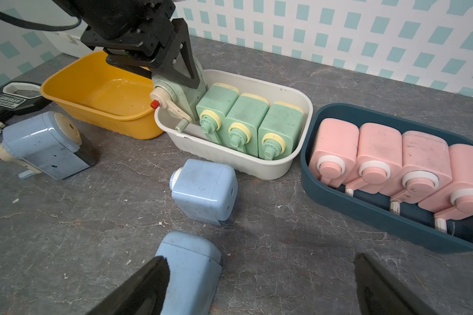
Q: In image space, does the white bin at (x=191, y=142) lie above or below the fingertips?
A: above
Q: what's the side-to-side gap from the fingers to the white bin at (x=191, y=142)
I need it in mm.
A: 106 millimetres to the left
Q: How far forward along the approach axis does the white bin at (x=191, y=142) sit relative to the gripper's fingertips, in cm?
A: ~20.7 centimetres
